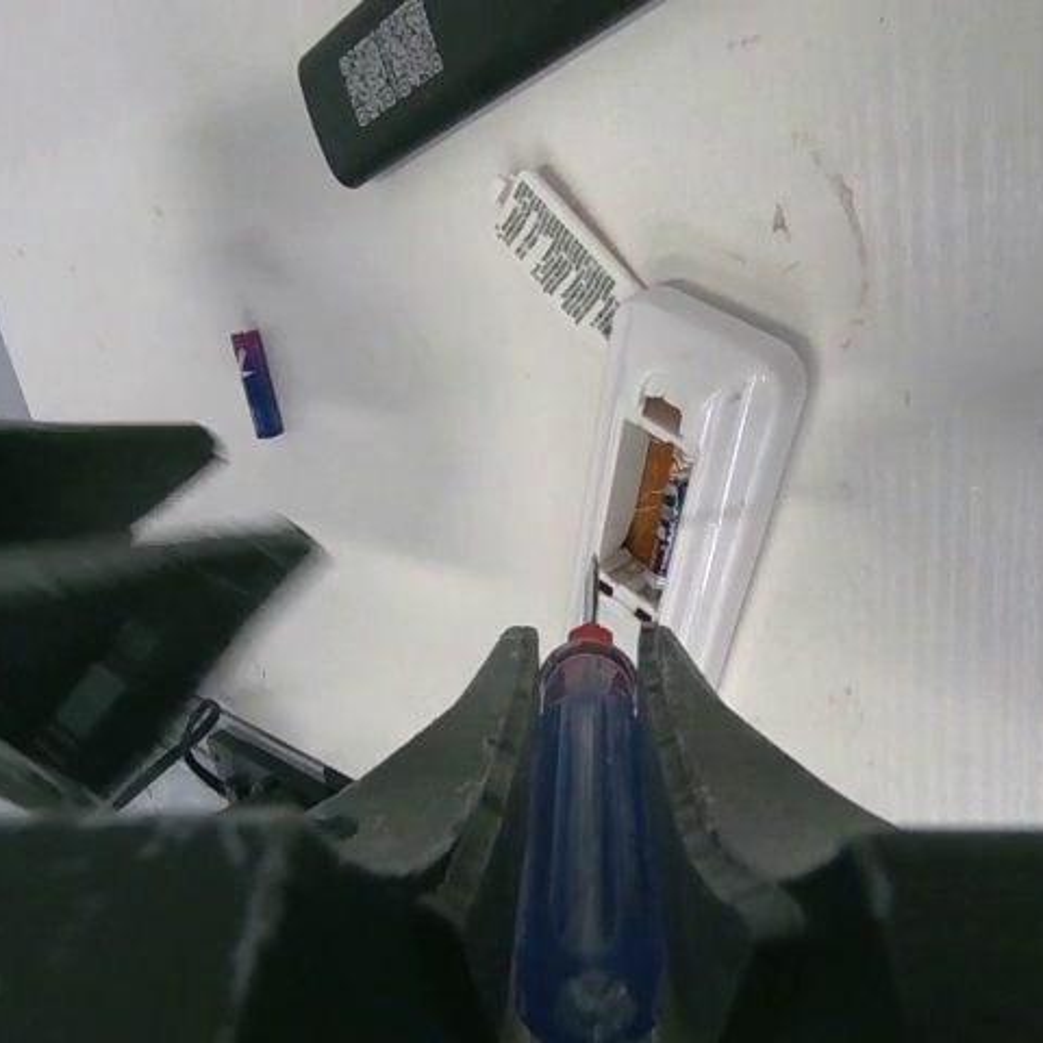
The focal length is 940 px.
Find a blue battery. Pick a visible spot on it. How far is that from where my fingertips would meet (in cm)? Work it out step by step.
Where the fingertips would meet: pixel (594, 642), depth ≈ 14.9 cm
Blue battery: pixel (255, 385), depth ≈ 37.4 cm
Forward = object depth - fingertip depth = 37.4 - 14.9 = 22.5 cm
Right of the fingertips ≈ -13.7 cm
Down from the fingertips ≈ -7.6 cm
Distance = √(forward² + right² + down²) = √(22.5² + (-13.7)² + (-7.6)²) = 27.4 cm
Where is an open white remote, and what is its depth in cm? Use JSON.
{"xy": [748, 455], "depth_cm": 20.7}
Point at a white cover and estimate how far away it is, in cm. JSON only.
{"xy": [566, 255], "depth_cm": 24.2}
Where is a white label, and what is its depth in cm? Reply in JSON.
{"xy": [394, 53], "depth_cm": 24.3}
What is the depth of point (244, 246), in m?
0.358
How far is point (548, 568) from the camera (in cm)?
29.9
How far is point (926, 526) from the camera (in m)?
0.202
